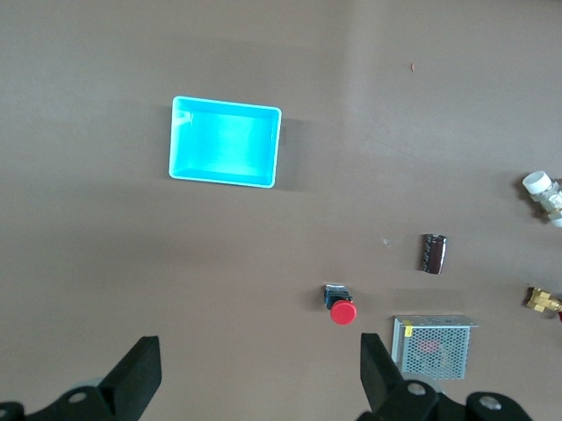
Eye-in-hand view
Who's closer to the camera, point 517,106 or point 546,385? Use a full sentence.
Checking point 517,106 against point 546,385, the one with less depth is point 517,106.
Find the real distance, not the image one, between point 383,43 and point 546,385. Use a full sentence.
Measured in 3D, the distance from point 383,43 to point 546,385 is 67.1 cm.
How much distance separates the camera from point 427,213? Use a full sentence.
Point 427,213 appears at a camera distance of 55.7 cm.
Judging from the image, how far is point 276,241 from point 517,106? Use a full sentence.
As the crow flies, point 276,241 to point 517,106 is 43.9 cm.
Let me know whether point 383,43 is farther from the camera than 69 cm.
no
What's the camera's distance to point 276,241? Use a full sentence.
Measured from the camera, point 276,241 is 55.4 cm away.
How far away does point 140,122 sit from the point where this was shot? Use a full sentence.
The camera sees point 140,122 at a depth of 51.4 cm.
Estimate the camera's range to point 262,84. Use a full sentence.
From the viewpoint of this photo, point 262,84 is 51.2 cm away.
